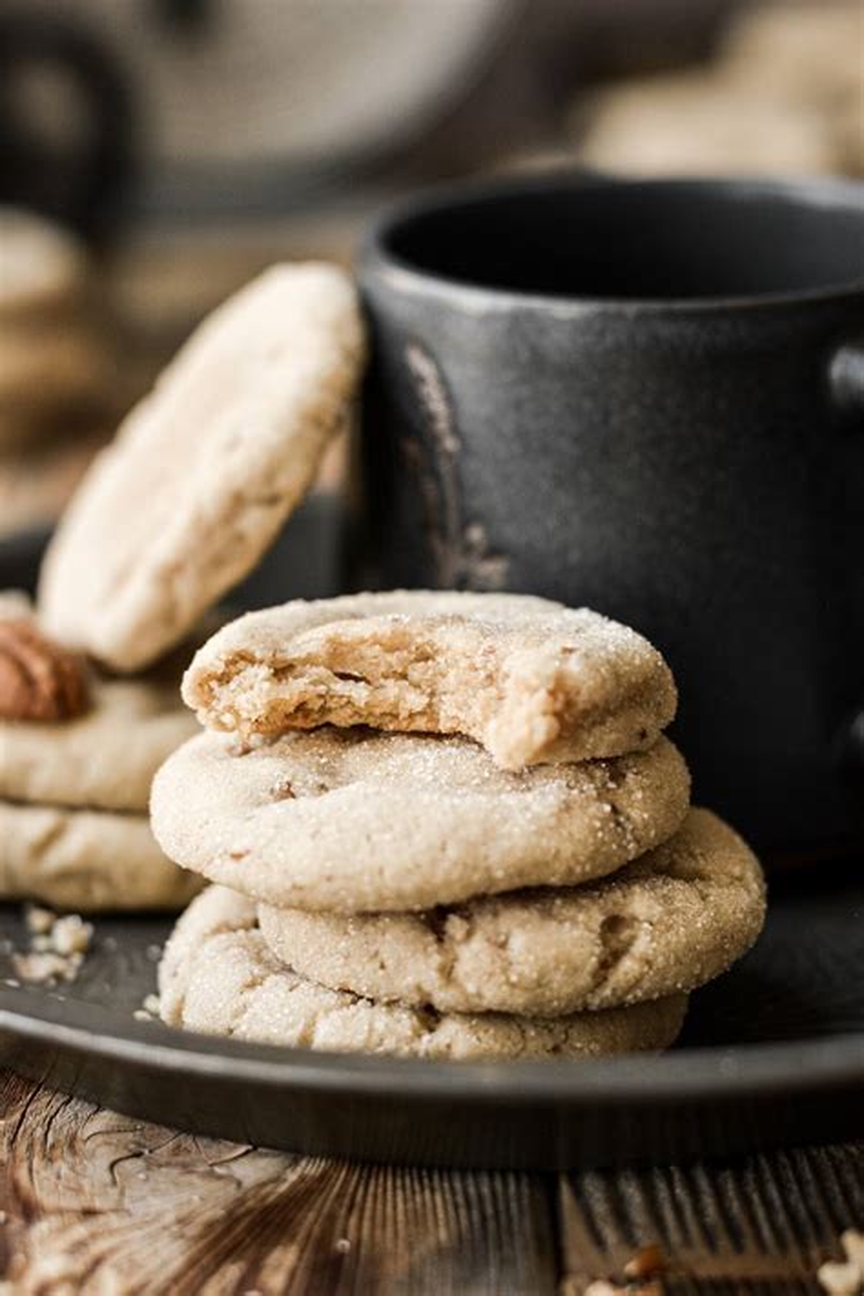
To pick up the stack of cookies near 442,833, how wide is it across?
7.7 cm
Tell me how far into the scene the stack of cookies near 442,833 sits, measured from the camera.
34.1 cm
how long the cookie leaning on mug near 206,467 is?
7.1 cm
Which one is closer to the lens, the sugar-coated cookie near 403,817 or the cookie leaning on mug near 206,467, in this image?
the sugar-coated cookie
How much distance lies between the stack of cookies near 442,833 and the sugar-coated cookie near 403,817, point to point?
0.5 cm
